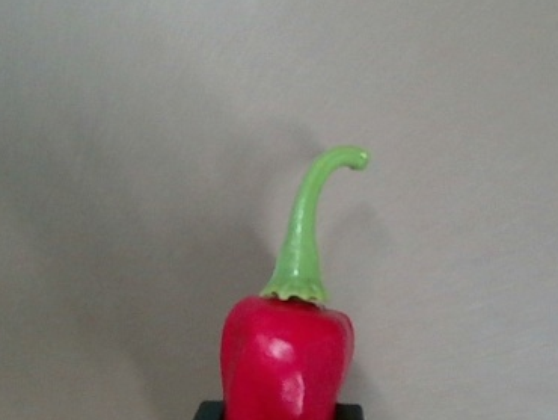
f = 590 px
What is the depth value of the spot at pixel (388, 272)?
The camera is 19.0 cm from the spot at pixel (388, 272).
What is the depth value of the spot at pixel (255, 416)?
The camera is 13.2 cm from the spot at pixel (255, 416).
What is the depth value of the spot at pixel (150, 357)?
The camera is 19.4 cm from the spot at pixel (150, 357).
